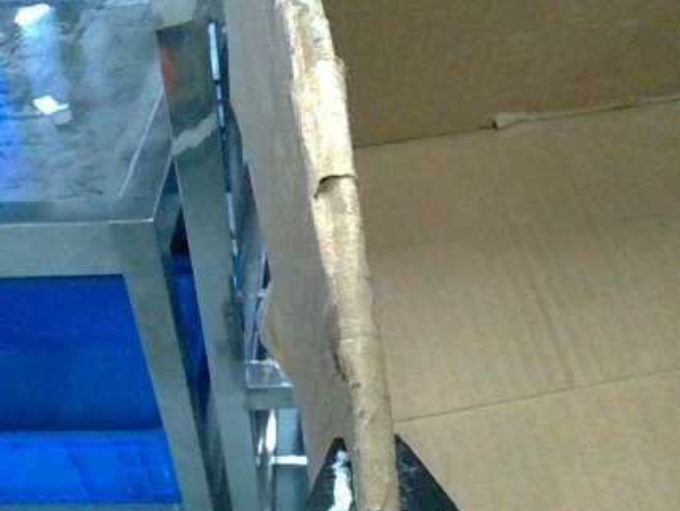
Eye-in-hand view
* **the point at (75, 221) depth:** 0.56 m
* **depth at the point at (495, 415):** 0.27 m
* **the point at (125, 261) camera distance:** 0.58 m
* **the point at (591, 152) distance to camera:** 0.36 m
